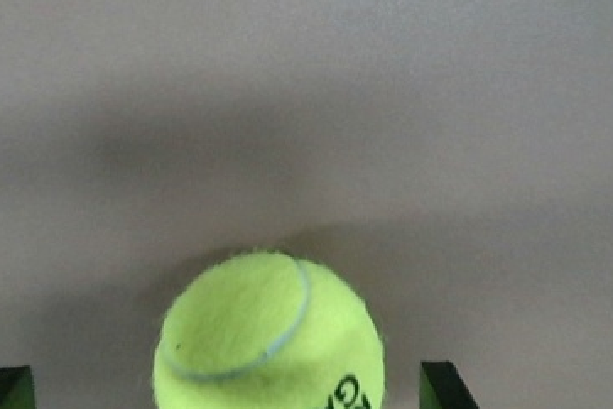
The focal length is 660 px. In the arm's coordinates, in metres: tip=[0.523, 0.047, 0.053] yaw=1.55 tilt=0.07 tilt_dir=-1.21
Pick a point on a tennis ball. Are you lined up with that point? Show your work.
Tennis ball: pixel (269, 355)
Going straight down, the gripper lands at: (228, 374)
Offset right in the image ~ 0.010 m
Offset up in the image ~ 0.004 m
Image right, in the arm's axes = (cos(yaw), sin(yaw)) = (cos(1.55), sin(1.55)) = (0.021, 1.000)
Image up, in the arm's axes = (-sin(yaw), cos(yaw)) = (-1.000, 0.021)
Move = offset right * image right + offset up * image up = 0.010 * (0.021, 1.000) + 0.004 * (-1.000, 0.021) = (-0.004, 0.010) m
Goal = tip + move = (0.523, 0.047) + (-0.004, 0.010) = (0.519, 0.057) m
Length of the move = sqrt((-0.004)**2 + 0.010**2) = 0.011 m
Lined up (within 0.02 m)? 0.011 < 0.02, so yes
